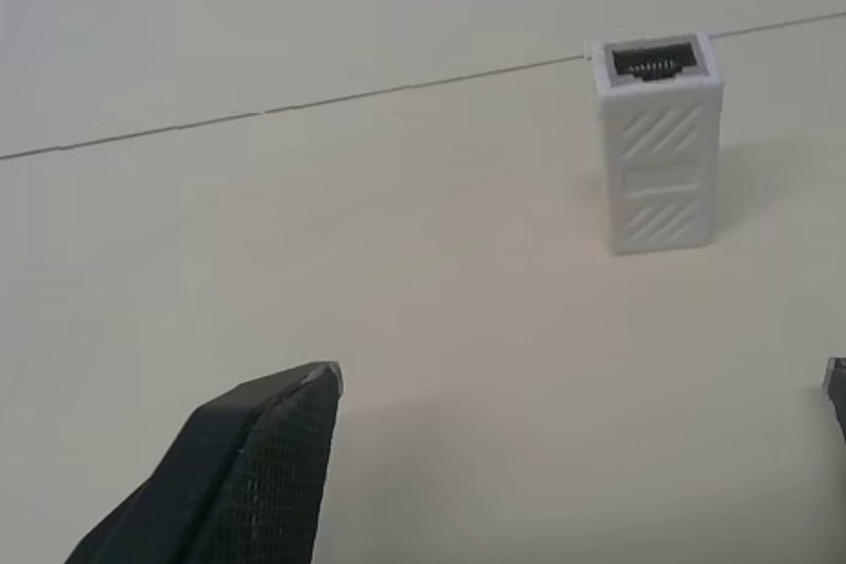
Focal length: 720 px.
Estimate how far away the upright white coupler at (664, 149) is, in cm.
12.0
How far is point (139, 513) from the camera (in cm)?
6.2
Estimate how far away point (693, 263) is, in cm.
12.5
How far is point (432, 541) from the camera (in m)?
0.093
